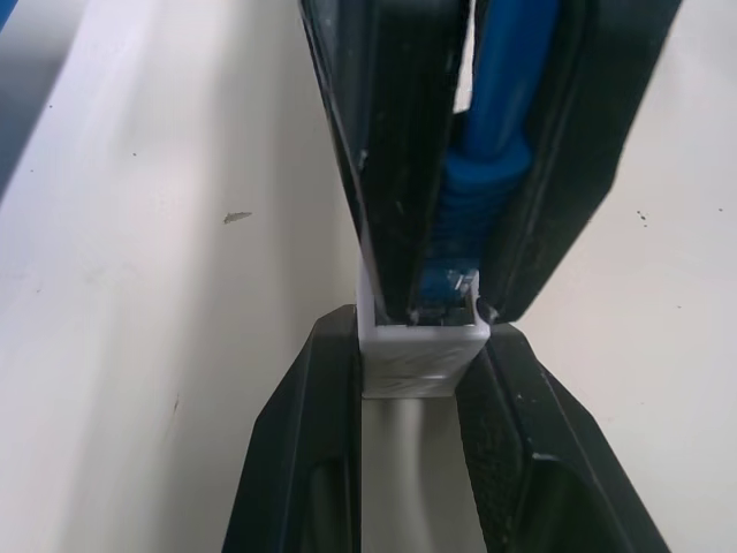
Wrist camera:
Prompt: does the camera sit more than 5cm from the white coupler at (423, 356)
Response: Yes.

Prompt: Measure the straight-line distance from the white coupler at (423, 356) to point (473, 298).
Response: About 1.3cm apart.

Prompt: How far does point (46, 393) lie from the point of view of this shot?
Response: It's roughly 9.7cm from the lens.

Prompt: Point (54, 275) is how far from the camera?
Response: The camera is 11.0cm from point (54, 275).

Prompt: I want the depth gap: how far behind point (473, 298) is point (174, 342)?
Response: Around 3.1cm, I think.

